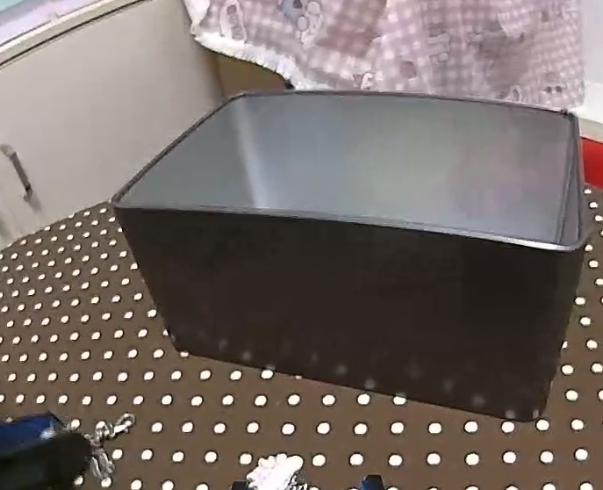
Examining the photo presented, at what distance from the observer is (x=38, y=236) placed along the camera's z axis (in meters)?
0.312

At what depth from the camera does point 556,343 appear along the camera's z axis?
0.138 m

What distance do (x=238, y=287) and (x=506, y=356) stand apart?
0.084 meters

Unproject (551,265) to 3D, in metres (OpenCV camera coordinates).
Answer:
(0.060, 0.003, 0.123)

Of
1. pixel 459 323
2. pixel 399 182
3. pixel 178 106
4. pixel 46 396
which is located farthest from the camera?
pixel 178 106

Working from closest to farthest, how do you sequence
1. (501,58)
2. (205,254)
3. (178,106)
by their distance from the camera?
(205,254)
(501,58)
(178,106)

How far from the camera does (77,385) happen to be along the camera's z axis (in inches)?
7.96

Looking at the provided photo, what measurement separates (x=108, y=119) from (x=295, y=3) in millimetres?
371

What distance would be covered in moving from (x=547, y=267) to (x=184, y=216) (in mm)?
102

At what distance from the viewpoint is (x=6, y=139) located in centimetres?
75.1

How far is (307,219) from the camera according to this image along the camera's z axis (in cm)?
14.4

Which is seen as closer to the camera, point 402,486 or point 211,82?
point 402,486

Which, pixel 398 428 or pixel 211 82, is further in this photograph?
pixel 211 82

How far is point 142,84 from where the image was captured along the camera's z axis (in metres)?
0.941

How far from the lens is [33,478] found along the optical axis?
0.138 meters

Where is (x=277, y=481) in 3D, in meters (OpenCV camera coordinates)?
(-0.006, 0.055, 0.119)

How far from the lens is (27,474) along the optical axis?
138 mm

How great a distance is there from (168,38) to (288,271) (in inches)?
36.43

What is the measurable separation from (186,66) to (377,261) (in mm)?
965

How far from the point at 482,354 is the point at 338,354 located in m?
0.047

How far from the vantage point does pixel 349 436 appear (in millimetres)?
164

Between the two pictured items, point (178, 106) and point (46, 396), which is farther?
point (178, 106)

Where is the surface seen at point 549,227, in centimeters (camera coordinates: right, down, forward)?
(10.2, -1.1, 21.0)
